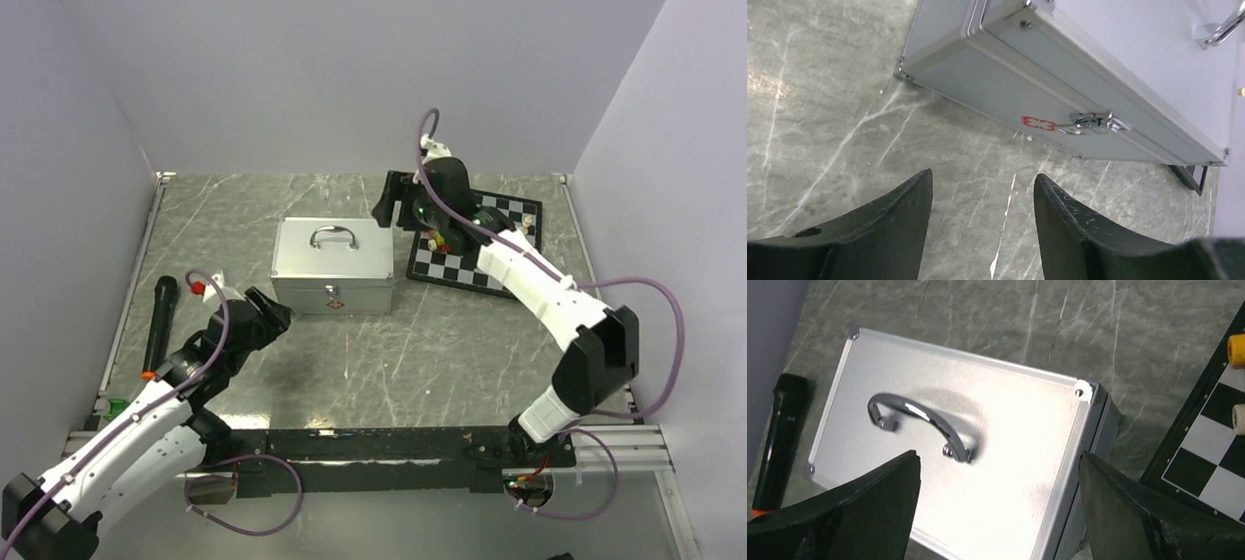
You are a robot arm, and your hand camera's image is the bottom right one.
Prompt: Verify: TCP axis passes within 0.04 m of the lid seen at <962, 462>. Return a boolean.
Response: false

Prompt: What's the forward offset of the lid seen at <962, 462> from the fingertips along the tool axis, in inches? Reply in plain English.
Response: Along the gripper's pointing direction, the lid seen at <962, 462> lies ahead of the fingertips by 2.2 in.

